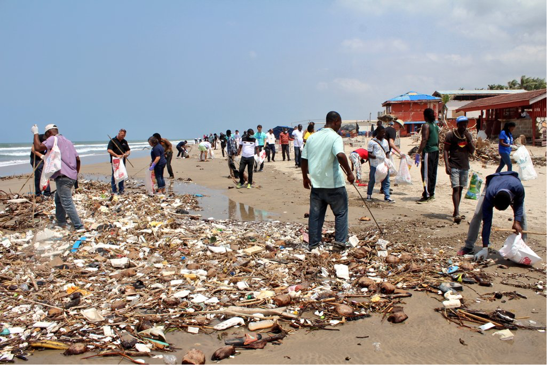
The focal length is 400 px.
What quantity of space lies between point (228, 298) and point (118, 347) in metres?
1.14

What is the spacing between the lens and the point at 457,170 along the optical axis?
6875 millimetres

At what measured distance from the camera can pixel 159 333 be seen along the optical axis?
327 cm

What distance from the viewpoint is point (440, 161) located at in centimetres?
1586

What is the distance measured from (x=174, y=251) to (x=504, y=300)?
12.9 feet

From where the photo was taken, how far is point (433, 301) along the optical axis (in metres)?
3.83

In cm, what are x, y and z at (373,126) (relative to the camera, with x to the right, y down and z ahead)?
(1080, -604, 4312)

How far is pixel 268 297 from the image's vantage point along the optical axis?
390 cm

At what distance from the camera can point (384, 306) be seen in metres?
3.71

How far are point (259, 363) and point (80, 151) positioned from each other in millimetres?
52854

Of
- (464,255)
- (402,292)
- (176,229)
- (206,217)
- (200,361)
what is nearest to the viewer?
(200,361)

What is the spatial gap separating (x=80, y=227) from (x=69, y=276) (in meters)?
2.00

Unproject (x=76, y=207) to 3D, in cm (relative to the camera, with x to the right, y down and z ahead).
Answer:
(-412, 53, 836)

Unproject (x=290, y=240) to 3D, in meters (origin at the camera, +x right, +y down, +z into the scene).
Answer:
(0.25, 0.86, 5.95)

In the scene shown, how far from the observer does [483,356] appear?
9.46 ft

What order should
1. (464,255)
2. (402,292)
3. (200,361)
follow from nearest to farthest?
1. (200,361)
2. (402,292)
3. (464,255)

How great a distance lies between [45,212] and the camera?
7.71 meters

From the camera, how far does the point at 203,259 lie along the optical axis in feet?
16.6

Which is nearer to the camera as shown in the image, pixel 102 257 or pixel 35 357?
pixel 35 357

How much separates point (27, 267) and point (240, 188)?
7.28m

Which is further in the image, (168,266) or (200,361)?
(168,266)

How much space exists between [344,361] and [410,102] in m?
37.2
